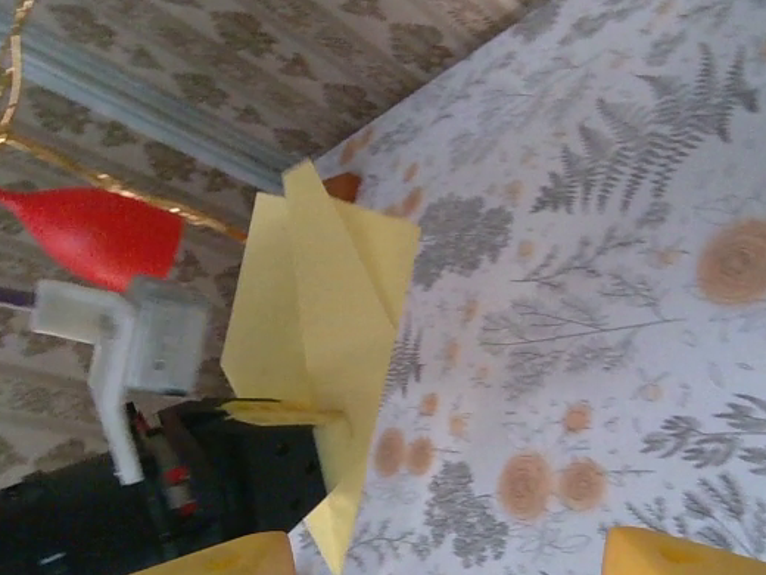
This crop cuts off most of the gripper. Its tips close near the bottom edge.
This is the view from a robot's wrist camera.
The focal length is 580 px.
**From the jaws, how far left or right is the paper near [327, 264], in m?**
0.053 metres left, approximately.

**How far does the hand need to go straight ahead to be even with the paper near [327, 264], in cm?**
Roughly 18.9 centimetres.

